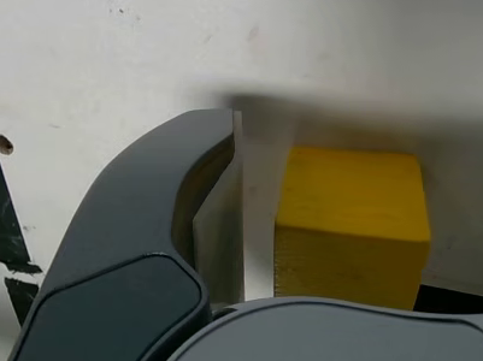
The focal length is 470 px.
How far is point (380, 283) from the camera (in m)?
0.12
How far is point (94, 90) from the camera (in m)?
0.16
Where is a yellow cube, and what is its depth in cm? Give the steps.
Pixel: (351, 226)
Edge pixels: (276, 218), (429, 234)
Apparent size = sqrt((429 - 276)^2 + (234 - 218)^2) = 154 px
True size: about 3.7 cm
Depth = focal length * true size / apparent size = 470 * 3.7 / 154 = 11.3 cm
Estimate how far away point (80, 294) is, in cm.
7.1
